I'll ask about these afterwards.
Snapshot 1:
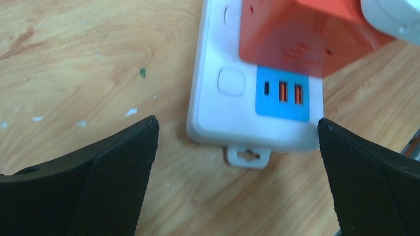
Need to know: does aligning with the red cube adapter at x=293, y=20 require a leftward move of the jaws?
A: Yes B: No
B
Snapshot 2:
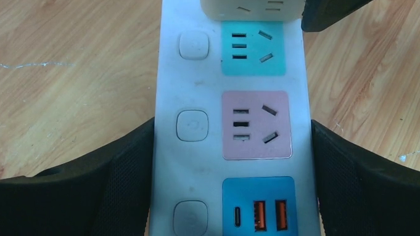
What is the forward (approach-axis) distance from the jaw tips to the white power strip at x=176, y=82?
0.7 cm
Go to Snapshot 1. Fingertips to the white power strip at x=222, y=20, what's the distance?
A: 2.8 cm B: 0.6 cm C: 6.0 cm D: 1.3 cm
C
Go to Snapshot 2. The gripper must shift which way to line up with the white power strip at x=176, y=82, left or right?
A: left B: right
A
